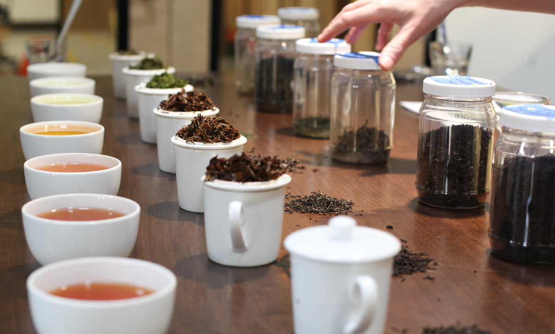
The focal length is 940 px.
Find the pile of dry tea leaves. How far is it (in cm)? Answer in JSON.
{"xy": [244, 168], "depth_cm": 76.9}
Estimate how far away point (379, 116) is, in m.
1.131
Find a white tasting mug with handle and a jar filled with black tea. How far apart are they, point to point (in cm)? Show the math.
White tasting mug with handle: at (243, 220), depth ≈ 76.5 cm
Jar filled with black tea: at (455, 141), depth ≈ 92.1 cm
Offset in the image plane ≈ 21.3 cm
Depth offset = 92.1 - 76.5 = 15.6 cm
Straight-line distance = sqrt(offset in the image plane^2 + depth offset^2) = sqrt(21.3^2 + 15.6^2) = 26.4 cm
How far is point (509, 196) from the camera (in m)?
0.794
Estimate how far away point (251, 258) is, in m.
0.776
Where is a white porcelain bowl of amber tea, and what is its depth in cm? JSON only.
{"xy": [80, 227], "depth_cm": 71.1}
